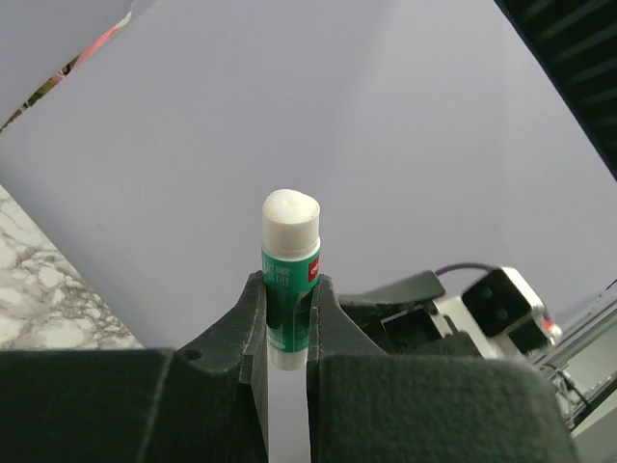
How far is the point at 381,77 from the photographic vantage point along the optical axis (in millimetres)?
717

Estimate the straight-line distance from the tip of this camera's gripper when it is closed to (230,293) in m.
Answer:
0.647

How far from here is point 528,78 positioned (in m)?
0.712

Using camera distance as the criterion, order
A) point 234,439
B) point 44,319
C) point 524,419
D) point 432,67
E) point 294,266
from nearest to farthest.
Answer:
point 524,419 < point 234,439 < point 294,266 < point 44,319 < point 432,67

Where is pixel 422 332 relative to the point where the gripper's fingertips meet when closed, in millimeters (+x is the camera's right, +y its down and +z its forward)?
(88, 52, 127)

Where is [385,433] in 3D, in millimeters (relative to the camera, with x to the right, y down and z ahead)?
(6, 15, 29)

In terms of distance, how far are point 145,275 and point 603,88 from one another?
2.497m

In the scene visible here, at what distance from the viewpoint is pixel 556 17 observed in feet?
6.587

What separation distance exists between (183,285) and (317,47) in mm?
535

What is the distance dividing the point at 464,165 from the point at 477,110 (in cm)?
10.6

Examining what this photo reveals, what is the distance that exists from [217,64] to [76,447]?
78.8 cm

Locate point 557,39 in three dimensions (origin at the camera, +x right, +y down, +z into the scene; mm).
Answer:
(1370, -1097, 2080)

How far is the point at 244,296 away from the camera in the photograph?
115mm

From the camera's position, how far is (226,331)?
90 millimetres

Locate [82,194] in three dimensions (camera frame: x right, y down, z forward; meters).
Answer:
(-0.459, -0.084, 0.749)

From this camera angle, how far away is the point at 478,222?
29.59 inches

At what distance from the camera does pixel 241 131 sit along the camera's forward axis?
2.406 ft

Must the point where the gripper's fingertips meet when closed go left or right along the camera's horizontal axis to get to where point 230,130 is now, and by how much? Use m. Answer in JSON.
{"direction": "left", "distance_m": 0.150}

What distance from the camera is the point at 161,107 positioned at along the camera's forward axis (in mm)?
729

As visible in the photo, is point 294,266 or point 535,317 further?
point 535,317

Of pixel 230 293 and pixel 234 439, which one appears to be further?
pixel 230 293

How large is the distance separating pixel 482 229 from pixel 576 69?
2012 mm

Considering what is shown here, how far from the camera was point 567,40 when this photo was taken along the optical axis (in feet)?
6.705

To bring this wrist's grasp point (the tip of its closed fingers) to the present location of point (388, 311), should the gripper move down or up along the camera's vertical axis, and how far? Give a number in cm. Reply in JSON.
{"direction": "down", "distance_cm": 3.3}

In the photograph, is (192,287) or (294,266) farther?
(192,287)

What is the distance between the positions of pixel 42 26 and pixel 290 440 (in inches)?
35.43

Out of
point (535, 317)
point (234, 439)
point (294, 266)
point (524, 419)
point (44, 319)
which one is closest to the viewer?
point (524, 419)
